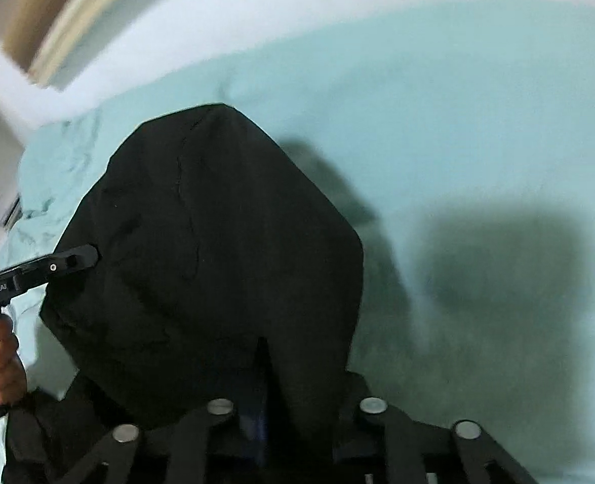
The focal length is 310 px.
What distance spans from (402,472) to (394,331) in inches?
3.42

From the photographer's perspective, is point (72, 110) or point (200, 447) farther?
point (72, 110)

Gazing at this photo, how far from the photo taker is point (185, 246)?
0.150 meters

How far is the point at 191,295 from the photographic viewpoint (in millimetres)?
142

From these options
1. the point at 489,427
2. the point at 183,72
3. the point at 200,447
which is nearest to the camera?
the point at 200,447

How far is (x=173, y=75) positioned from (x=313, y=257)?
38.5 centimetres

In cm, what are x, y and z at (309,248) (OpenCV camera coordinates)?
(0.5, 0.3, 12.2)

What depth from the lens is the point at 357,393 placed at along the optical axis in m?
0.083

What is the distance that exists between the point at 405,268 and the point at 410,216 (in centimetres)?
2.9

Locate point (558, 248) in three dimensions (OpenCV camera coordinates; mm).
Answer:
(121, 0, 107)

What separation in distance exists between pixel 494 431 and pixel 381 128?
0.176 meters

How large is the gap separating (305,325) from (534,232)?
0.114 m

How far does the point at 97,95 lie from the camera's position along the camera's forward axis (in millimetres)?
522

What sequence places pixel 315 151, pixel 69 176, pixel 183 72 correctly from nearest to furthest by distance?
pixel 315 151
pixel 183 72
pixel 69 176

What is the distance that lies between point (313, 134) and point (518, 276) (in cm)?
15.9

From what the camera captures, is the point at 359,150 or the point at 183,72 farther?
the point at 183,72

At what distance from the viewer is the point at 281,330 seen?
0.108m

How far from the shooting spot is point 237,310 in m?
0.130

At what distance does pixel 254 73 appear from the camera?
27.6 cm

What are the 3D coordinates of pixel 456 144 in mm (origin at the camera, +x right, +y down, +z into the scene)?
(87, -56, 151)

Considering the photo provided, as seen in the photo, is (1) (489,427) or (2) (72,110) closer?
(1) (489,427)

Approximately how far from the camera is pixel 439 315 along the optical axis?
0.126 meters

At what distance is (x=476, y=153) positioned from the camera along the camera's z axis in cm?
14.4
